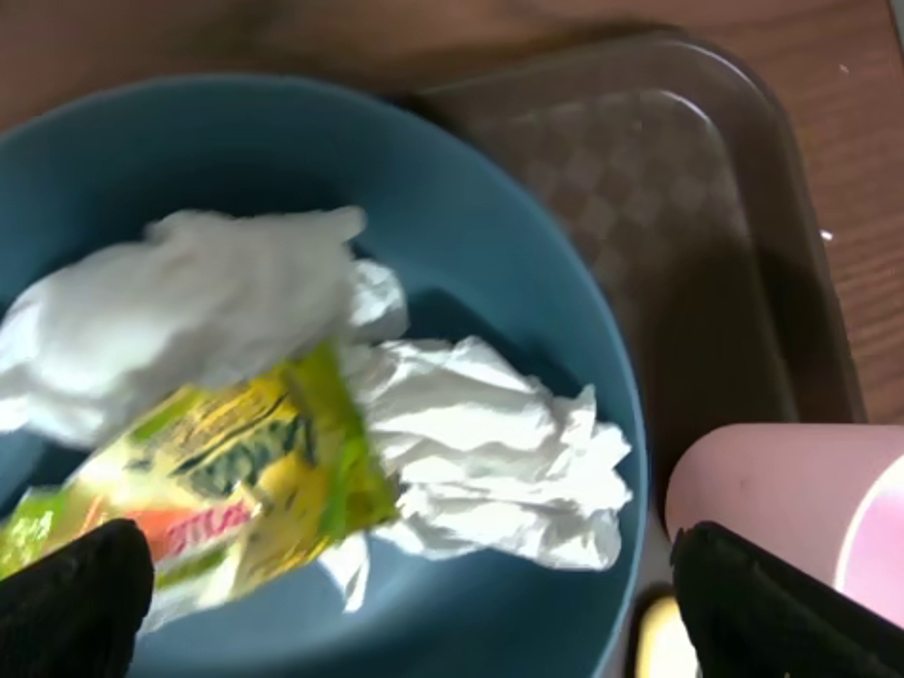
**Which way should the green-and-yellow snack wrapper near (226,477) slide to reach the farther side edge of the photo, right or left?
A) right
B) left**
A

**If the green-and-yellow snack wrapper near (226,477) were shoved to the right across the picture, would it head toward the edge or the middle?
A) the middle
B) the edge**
A

